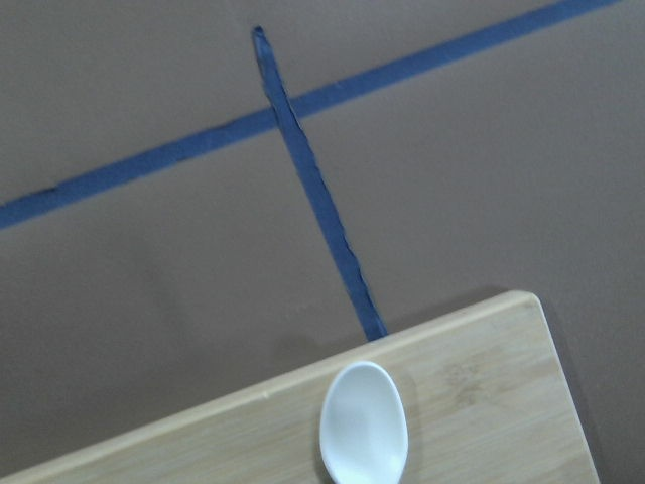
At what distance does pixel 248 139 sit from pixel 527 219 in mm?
130

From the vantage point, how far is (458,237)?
0.684 ft

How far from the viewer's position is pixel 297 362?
0.648 ft

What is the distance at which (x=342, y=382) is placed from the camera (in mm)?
178

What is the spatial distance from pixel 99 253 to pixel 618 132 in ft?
0.79

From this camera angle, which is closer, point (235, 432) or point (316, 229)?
point (235, 432)

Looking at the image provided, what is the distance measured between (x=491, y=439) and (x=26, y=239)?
7.96 inches

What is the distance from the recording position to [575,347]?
213mm

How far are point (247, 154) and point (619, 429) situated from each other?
20.9cm

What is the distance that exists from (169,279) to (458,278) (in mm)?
124

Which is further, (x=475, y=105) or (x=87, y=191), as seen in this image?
(x=475, y=105)

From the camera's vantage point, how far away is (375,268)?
203mm

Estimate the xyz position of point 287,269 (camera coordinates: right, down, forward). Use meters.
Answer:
(-0.015, 0.011, 0.199)

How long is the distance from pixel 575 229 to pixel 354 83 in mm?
121

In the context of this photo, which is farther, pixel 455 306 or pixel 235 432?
pixel 455 306

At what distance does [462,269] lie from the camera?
0.21 m

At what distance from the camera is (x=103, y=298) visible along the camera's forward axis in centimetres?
19.0

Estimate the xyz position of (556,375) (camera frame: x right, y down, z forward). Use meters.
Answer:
(0.095, 0.053, 0.190)

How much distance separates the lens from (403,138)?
8.16 inches

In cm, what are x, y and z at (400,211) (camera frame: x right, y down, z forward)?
(3.4, -1.5, 20.6)

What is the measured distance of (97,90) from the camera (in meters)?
0.19
